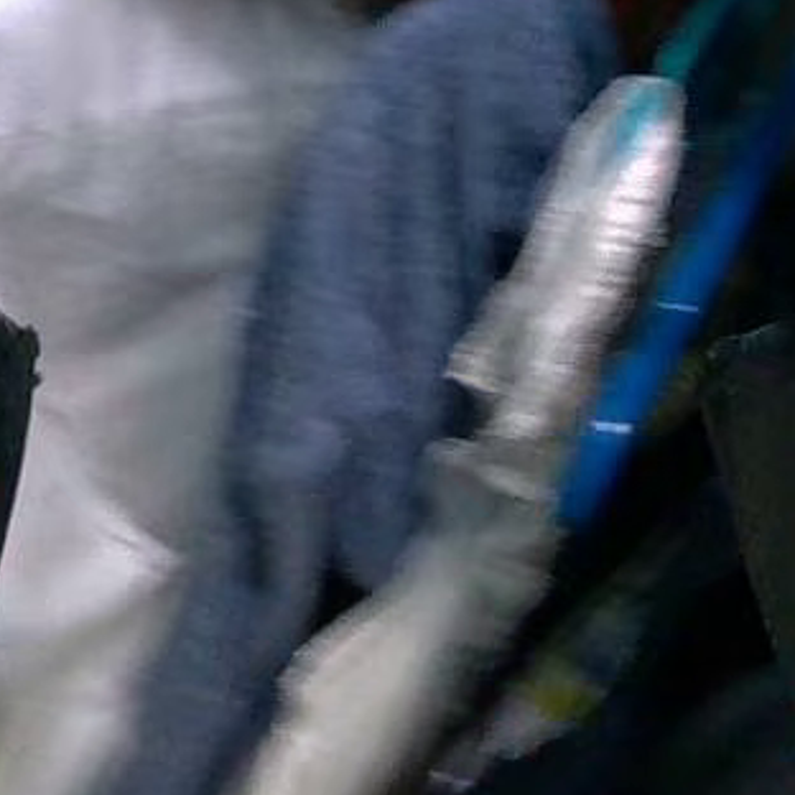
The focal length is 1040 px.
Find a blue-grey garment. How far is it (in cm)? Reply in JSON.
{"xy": [393, 266], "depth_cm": 21.5}
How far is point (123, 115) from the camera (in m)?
0.284
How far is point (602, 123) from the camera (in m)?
0.223
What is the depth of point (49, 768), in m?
0.299
